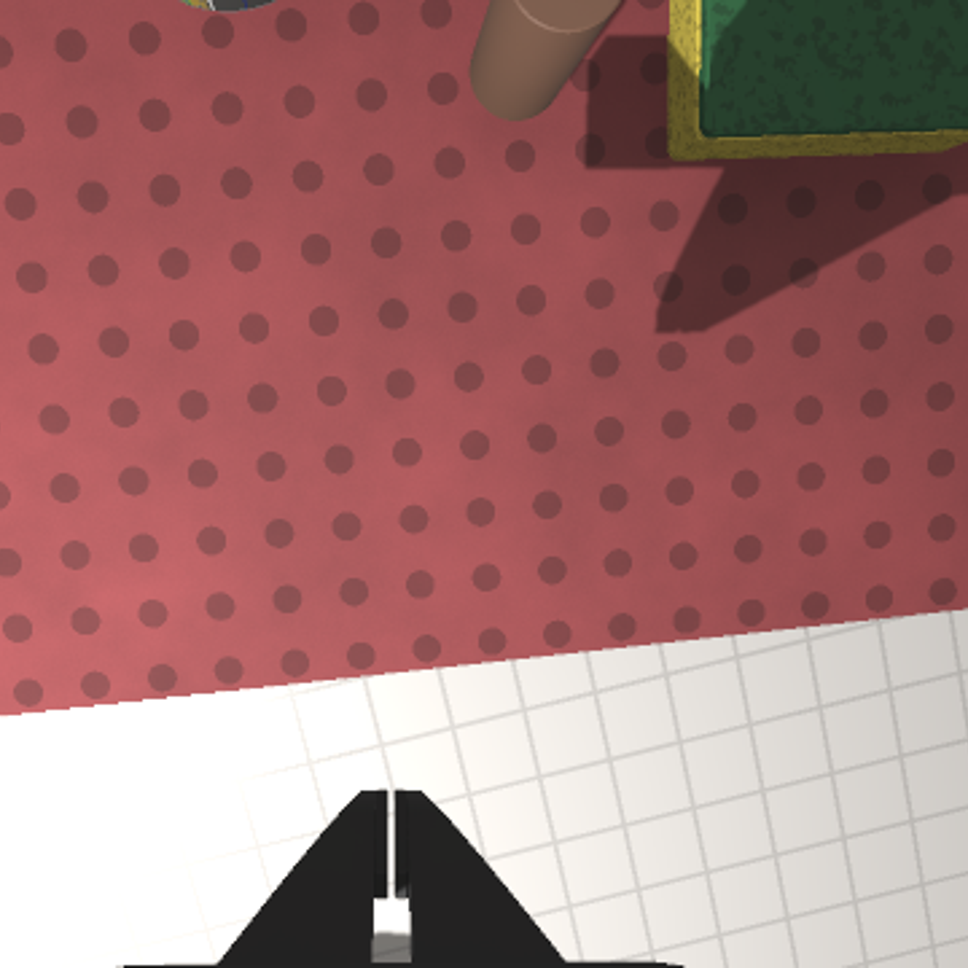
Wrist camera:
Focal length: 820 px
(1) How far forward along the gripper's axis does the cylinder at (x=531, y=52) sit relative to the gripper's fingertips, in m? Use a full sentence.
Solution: To be level with the cylinder at (x=531, y=52), the gripper must still advance 0.091 meters.
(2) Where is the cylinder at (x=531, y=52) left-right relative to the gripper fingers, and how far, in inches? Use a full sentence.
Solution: Compared with the fingertips, the cylinder at (x=531, y=52) sits off to the side by 1.5 inches right.
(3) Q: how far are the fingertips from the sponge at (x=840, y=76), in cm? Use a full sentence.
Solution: From the fingertips, the distance to the sponge at (x=840, y=76) comes to 23.9 centimeters.
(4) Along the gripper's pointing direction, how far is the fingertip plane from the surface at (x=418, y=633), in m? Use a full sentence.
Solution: The approach-axis offset between the TCP and the surface at (x=418, y=633) is 0.143 meters.
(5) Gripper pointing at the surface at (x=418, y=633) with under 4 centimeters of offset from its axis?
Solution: Yes
